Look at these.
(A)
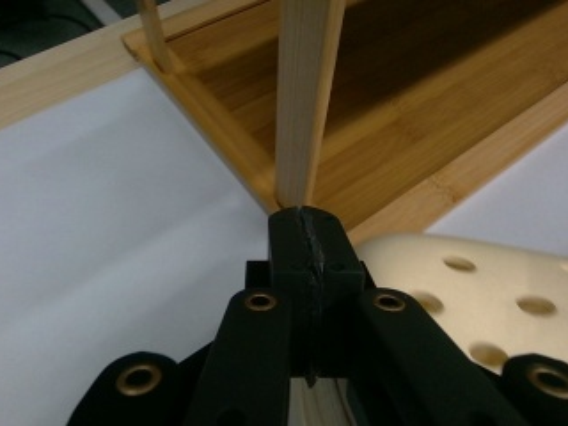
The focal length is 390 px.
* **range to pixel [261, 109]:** 232 millimeters
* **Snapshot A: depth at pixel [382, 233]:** 188 millimeters
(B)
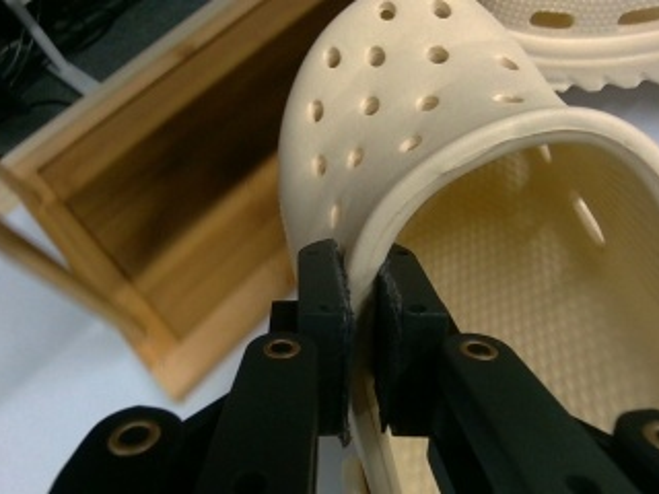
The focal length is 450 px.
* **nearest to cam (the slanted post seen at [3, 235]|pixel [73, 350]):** the slanted post seen at [3, 235]
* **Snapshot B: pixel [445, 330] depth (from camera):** 76 millimeters
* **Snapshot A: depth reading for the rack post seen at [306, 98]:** 124 millimeters
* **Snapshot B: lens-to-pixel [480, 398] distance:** 60 millimeters
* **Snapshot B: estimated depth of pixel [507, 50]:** 137 millimeters
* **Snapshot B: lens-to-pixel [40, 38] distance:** 1528 millimeters
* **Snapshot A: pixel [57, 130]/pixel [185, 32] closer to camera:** pixel [57, 130]
